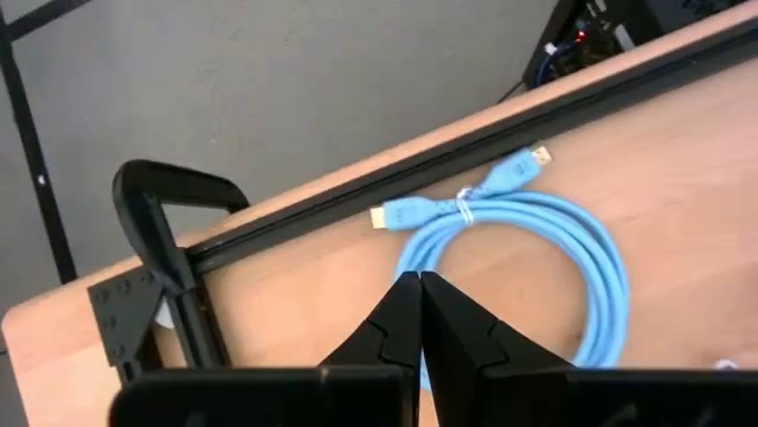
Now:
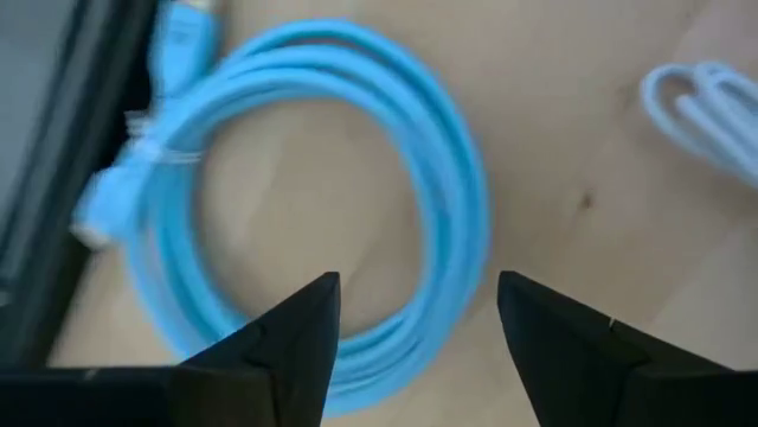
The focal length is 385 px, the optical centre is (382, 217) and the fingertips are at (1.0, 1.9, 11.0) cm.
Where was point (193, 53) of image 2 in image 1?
[520, 183]
